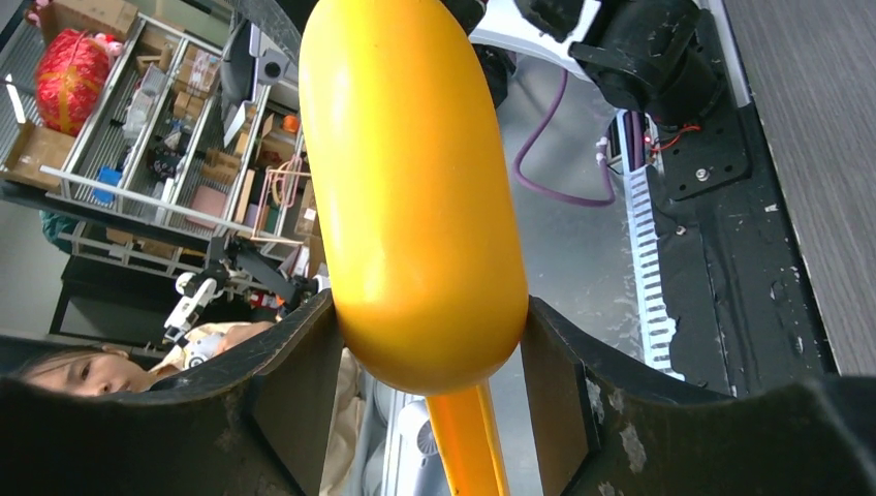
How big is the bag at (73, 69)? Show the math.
Real size ~ 73.4 cm
Opposite edges: (49, 127), (88, 35)
Size in pixels = sqrt((88 - 49)**2 + (127 - 35)**2) = 100 px
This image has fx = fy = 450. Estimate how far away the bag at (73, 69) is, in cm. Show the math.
Distance = focal length * real size / size in pixels = 450 * 73.4 / 100 = 330.3 cm
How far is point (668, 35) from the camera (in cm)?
33.6
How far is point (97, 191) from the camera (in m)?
3.234
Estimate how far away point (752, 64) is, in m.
0.396
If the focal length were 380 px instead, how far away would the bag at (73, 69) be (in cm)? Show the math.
Distance = focal length * real size / size in pixels = 380 * 73.4 / 100 = 278.9 cm
